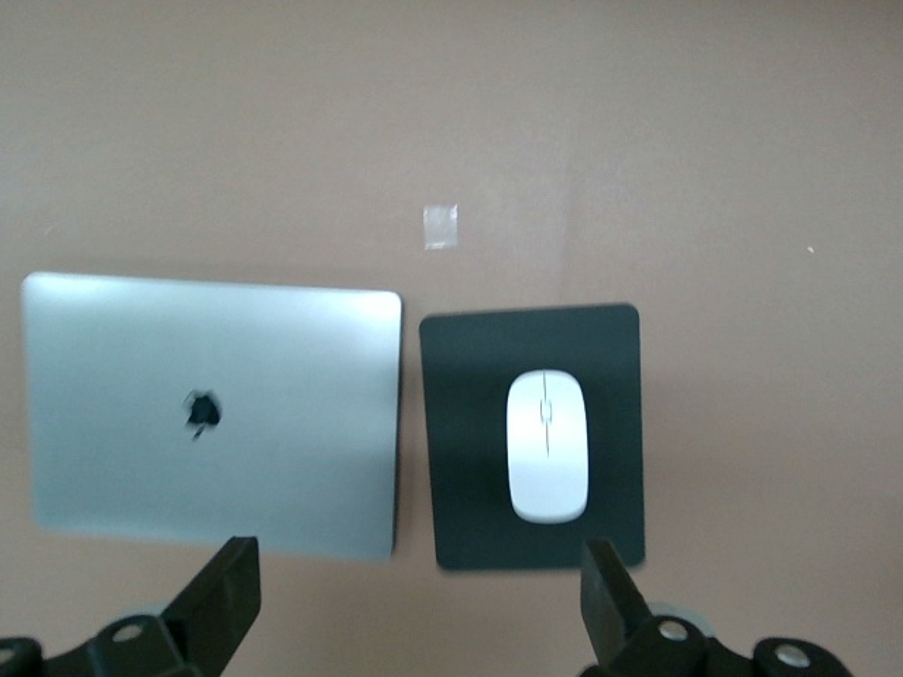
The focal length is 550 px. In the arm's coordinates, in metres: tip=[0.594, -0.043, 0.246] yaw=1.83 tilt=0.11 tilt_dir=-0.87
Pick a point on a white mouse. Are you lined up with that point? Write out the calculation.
White mouse: at (548, 443)
Spot straight below the gripper: (476, 380)
Offset right in the picture ≈ 0.054 m
Offset up in the picture ≈ -0.046 m
Picture right, in the arm's axes = (cos(yaw), sin(yaw)) = (cos(1.83), sin(1.83)) = (-0.256, 0.967)
Picture up, in the arm's axes = (-sin(yaw), cos(yaw)) = (-0.967, -0.256)
Move = offset right × picture right + offset up × picture up = 0.054 × (-0.256, 0.967) + (-0.046) × (-0.967, -0.256) = (0.031, 0.064) m
Goal = tip + move = (0.594, -0.043) + (0.031, 0.064) = (0.625, 0.021) m
Length of the move = √(0.031² + 0.064²) = 0.071 m
Lined up (within 0.02 m)? 0.071 ≥ 0.02, so no
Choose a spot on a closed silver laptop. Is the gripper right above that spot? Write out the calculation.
Closed silver laptop: at (212, 416)
Spot straight below the gripper: (476, 380)
Offset right in the picture ≈ -0.207 m
Offset up in the picture ≈ -0.026 m
Picture right, in the arm's axes = (cos(yaw), sin(yaw)) = (cos(1.83), sin(1.83)) = (-0.256, 0.967)
Picture up, in the arm's axes = (-sin(yaw), cos(yaw)) = (-0.967, -0.256)
Move = offset right × picture right + offset up × picture up = -0.207 × (-0.256, 0.967) + (-0.026) × (-0.967, -0.256) = (0.078, -0.194) m
Goal = tip + move = (0.594, -0.043) + (0.078, -0.194) = (0.672, -0.237) m
Length of the move = √(0.078² + (-0.194)²) = 0.209 m
Lined up (within 0.02 m)? 0.209 ≥ 0.02, so no
